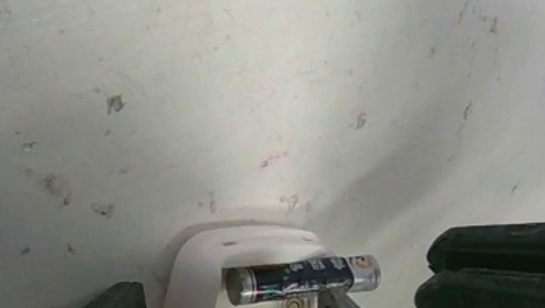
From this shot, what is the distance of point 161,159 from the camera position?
147 mm

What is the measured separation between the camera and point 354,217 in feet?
0.723

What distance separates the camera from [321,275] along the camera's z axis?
6.66 inches

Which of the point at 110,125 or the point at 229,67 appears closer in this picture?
the point at 110,125

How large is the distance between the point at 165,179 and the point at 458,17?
0.452 ft

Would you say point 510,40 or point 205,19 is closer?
point 205,19

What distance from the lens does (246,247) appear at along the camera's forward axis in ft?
0.522

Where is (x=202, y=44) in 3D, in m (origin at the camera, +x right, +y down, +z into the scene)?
(-0.016, -0.024, 0.148)

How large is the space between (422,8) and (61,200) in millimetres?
138

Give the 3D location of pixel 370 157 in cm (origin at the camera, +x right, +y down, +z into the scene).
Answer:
(3.2, 0.2, 21.8)

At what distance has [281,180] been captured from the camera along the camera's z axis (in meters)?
0.183

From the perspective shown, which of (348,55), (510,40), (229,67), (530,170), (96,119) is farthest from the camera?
(530,170)

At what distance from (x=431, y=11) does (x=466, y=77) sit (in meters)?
0.044

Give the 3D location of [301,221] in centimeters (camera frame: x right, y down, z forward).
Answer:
(0.8, 2.0, 19.6)

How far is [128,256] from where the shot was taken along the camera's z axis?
0.479ft

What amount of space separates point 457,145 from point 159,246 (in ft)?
0.509

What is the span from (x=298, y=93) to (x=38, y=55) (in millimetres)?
78

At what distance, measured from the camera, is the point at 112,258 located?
0.142 metres

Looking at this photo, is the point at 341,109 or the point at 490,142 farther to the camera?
the point at 490,142

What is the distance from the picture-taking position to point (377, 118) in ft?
0.704

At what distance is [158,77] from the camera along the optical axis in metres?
0.140

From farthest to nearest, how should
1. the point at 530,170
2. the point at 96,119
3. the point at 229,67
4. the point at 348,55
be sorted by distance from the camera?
1. the point at 530,170
2. the point at 348,55
3. the point at 229,67
4. the point at 96,119
